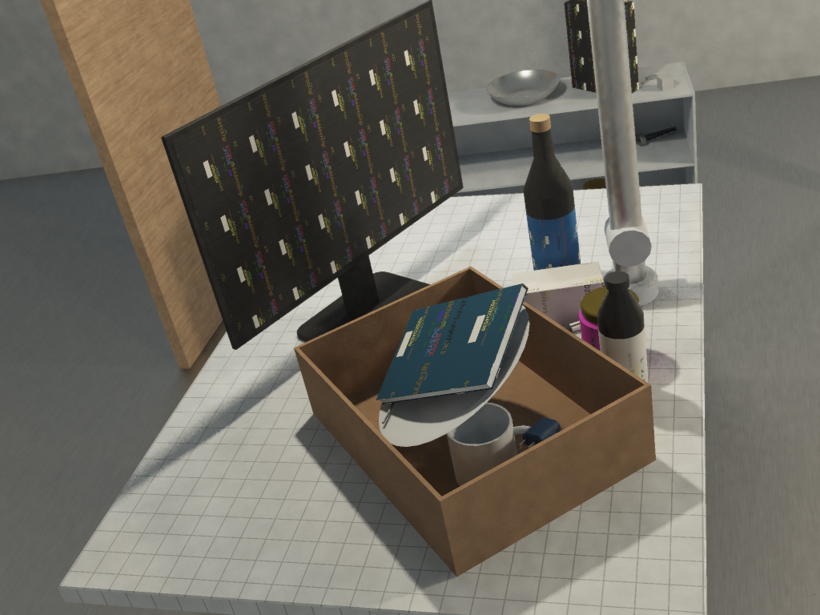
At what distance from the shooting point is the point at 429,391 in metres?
1.259

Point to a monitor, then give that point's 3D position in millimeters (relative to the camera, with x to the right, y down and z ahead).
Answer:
[319,177], at (-135, -195, 1483)

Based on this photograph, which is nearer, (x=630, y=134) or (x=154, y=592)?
(x=154, y=592)

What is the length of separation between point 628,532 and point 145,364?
209.3 cm

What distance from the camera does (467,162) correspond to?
2518mm

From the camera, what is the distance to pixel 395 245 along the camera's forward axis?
184.8cm

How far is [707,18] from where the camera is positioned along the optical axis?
3.775 m

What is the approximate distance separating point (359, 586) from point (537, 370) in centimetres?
43.2

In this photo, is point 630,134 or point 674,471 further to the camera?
point 630,134

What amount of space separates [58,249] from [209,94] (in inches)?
43.66

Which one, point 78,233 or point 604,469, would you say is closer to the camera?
point 604,469

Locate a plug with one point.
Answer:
[540,432]

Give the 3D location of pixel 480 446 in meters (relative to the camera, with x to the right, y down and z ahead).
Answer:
(0.086, 0.169, 1.204)

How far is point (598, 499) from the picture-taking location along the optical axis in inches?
47.57

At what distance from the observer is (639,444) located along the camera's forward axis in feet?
3.996

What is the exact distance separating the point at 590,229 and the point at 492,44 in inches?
92.04

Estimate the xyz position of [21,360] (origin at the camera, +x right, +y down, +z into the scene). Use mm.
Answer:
(-1225, 168, 3117)

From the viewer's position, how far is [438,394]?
1.258 metres

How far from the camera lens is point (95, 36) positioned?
248.3cm
